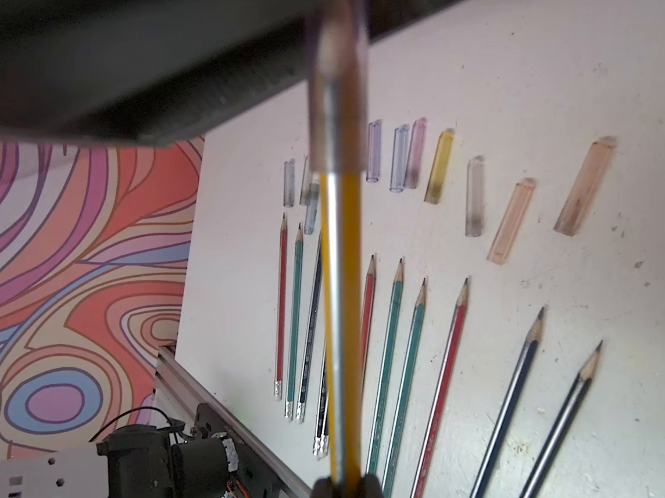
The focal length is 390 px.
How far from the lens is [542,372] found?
0.707 ft

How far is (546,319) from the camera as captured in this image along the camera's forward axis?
21.9 cm

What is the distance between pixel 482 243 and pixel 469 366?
3.04 inches

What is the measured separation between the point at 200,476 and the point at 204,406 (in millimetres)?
115

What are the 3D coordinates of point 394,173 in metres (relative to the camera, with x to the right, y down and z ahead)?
(0.053, -0.058, 0.331)

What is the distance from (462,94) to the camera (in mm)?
292

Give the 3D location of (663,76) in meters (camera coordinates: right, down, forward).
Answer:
(0.171, -0.082, 0.198)

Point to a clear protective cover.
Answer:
(335, 96)

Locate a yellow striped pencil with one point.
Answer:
[340, 321]

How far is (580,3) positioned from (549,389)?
0.21m

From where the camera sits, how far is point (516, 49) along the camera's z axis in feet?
0.87

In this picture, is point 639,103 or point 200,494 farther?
point 200,494

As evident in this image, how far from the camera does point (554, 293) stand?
0.715ft

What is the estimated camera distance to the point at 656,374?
17.6cm

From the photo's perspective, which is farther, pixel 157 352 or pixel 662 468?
pixel 157 352

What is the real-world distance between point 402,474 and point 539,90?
0.26 m

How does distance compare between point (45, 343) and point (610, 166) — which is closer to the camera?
point (610, 166)

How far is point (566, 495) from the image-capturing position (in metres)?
0.20

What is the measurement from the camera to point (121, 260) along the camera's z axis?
65.8cm
